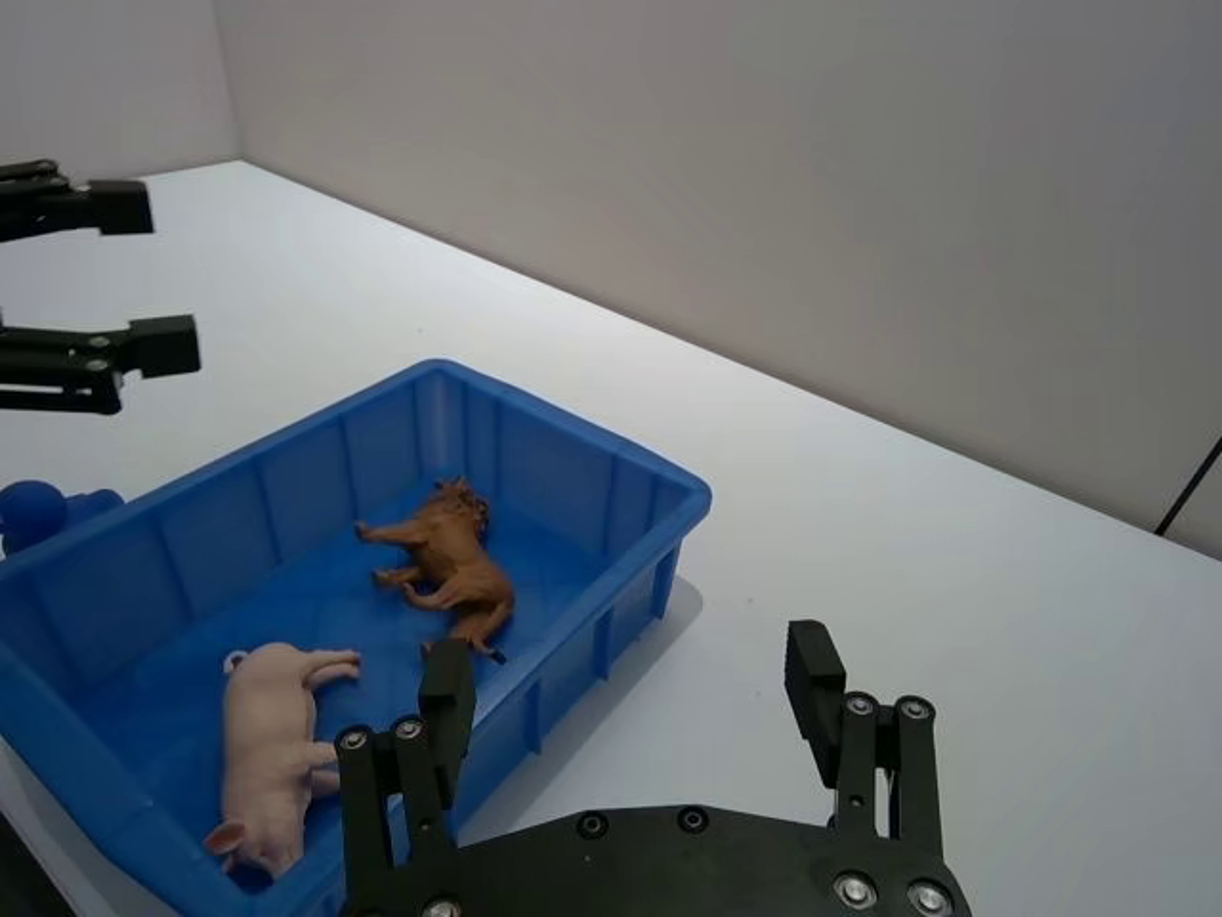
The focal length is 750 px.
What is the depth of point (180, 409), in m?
0.483
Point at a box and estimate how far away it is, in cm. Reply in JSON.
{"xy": [575, 430], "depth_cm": 37.1}
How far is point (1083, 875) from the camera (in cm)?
28.6
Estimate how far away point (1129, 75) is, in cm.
37.6
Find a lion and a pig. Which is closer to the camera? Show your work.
Lion: pixel (455, 562), depth ≈ 35.3 cm
Pig: pixel (270, 747), depth ≈ 26.8 cm
Depths: 26.8 < 35.3
Answer: pig
